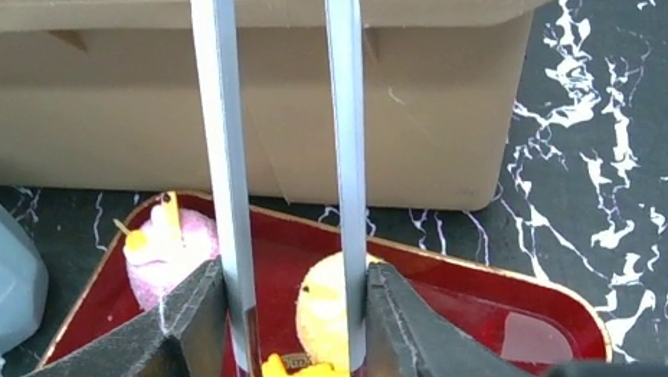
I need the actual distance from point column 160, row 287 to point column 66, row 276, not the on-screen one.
Roughly 3.1 inches.

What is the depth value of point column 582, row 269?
11.7 inches from the camera.

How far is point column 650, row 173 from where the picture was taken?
Estimated at 12.6 inches.

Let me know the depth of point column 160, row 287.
It's 11.4 inches away.

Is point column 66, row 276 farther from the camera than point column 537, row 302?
yes

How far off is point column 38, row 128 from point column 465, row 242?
8.5 inches or so.

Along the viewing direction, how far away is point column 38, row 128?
About 11.8 inches from the camera.

